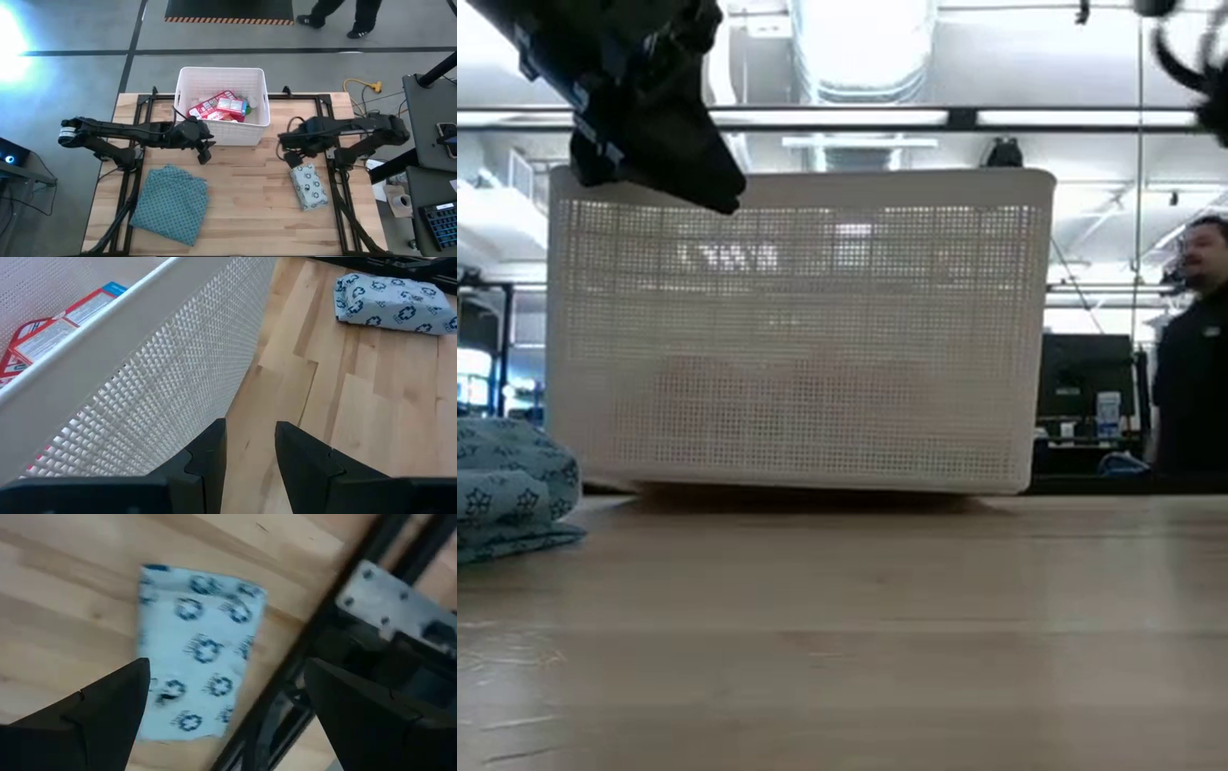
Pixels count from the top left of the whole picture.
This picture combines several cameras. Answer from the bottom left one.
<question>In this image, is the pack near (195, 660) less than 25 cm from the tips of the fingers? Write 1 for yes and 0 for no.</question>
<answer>1</answer>
